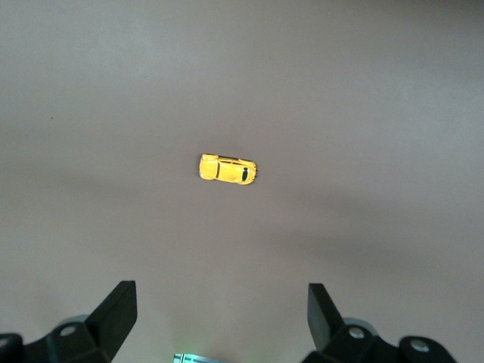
Measured in the wrist cam image, the yellow beetle car's vertical distance from the end effector's aim line is 1.7 inches up.
Depth-wise, along the approach, the yellow beetle car lies in front of the fingers by 15.1 inches.
Measured against the claw, the yellow beetle car lies left.
